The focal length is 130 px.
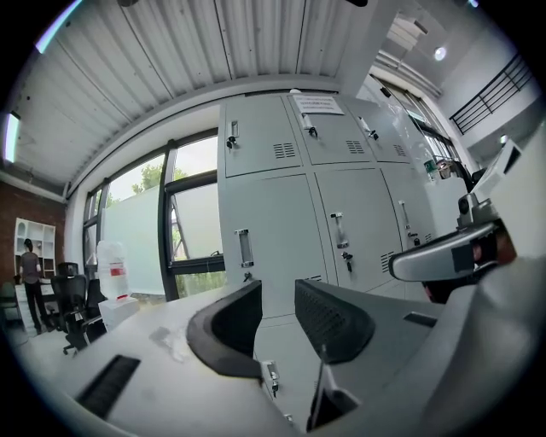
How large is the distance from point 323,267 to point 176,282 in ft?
4.539

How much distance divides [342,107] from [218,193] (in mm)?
692

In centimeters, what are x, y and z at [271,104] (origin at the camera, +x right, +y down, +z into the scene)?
(-1.6, -50.8, 46.5)

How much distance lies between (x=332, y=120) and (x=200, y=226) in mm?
1383

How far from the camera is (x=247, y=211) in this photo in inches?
14.88

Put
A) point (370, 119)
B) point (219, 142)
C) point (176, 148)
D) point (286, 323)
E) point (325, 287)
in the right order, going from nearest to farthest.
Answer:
point (325, 287)
point (286, 323)
point (219, 142)
point (370, 119)
point (176, 148)

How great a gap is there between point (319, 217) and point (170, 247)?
1.358 m

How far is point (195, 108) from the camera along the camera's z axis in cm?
99.2

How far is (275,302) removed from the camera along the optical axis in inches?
13.00

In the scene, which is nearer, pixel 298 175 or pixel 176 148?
pixel 298 175

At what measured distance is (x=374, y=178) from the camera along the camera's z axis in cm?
40.4

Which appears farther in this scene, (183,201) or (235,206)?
(183,201)

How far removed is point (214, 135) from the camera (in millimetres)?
1316

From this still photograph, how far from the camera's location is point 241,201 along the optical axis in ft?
1.255

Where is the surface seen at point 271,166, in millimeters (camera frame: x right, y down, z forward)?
(-11, -172, 406)

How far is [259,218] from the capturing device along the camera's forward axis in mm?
374

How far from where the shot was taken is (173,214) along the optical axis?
1176 mm

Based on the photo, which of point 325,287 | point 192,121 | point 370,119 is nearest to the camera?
point 325,287

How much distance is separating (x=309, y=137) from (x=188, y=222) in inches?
53.19

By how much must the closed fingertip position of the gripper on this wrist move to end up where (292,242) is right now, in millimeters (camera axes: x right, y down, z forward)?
(41, 17, 253)

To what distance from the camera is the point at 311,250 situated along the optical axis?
35.9cm

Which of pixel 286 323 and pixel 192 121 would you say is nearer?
pixel 286 323

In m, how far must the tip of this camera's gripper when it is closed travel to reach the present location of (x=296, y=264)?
0.259

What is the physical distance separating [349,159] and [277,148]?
26.8 centimetres

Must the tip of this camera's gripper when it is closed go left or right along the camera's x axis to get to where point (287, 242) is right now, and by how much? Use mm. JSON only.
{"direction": "right", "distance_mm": 28}

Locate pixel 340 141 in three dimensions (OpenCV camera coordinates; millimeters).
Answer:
(258, -304, 432)

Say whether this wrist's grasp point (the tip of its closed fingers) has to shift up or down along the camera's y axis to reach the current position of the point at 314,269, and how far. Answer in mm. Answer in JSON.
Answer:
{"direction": "down", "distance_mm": 94}
